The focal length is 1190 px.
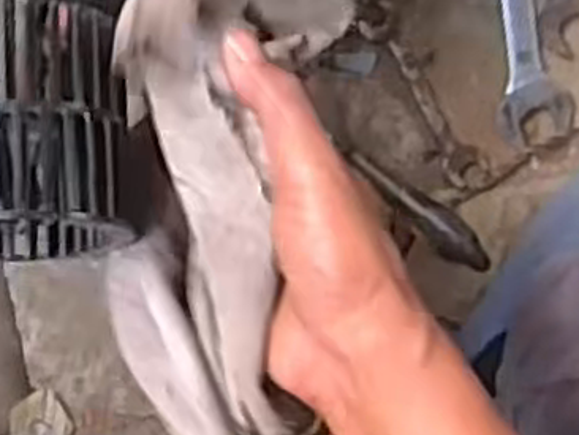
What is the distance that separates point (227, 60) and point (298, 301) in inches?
3.71

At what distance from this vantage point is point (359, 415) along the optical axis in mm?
448

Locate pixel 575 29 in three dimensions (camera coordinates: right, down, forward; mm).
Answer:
(194, -129, 840)

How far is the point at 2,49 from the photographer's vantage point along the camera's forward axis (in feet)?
1.45

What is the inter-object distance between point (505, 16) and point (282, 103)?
42.9 centimetres

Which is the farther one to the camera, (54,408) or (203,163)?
(54,408)

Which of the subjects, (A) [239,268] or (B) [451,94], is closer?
(A) [239,268]

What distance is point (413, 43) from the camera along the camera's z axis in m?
0.84

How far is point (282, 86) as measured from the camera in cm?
44.1

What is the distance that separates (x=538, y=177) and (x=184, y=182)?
0.43 metres

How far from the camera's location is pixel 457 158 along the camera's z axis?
0.84m

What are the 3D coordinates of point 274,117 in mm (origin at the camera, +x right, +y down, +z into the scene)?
(-6, -37, 440)

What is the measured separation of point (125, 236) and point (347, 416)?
0.377 feet

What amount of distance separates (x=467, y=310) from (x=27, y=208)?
0.47m

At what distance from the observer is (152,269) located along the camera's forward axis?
479 millimetres

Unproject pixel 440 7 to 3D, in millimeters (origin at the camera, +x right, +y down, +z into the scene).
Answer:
(103, -145, 836)

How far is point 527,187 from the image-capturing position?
845 mm

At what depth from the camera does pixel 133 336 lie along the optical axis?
499 mm

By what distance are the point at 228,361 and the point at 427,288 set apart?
0.40 m

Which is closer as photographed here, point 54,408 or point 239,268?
point 239,268

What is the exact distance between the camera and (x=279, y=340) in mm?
466
